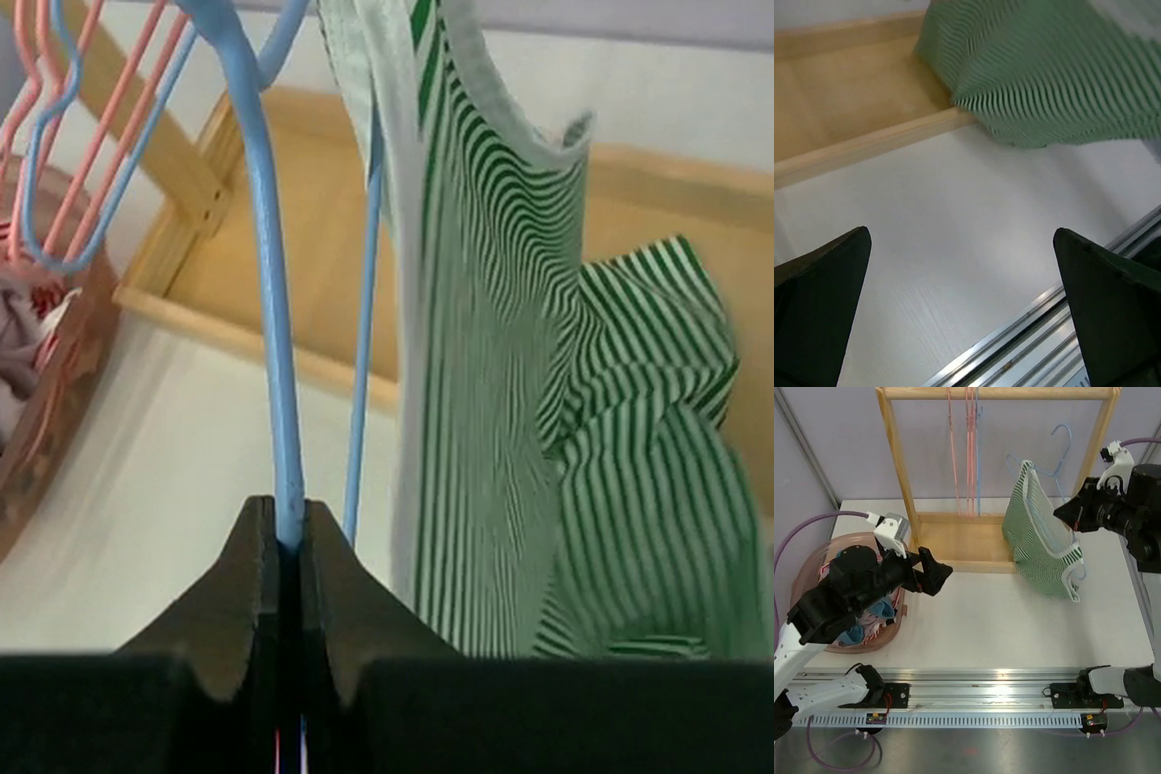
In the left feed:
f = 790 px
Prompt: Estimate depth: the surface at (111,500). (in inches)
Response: Estimated at 26.1in.

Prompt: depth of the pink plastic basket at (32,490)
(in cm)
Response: Maybe 65.5cm.

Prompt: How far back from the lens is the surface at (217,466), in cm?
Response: Approximately 64.8cm.

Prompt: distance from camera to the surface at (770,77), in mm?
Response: 640mm, roughly.

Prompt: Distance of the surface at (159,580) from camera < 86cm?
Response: Yes

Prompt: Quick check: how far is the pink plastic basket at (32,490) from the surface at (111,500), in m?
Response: Just about 0.069m.

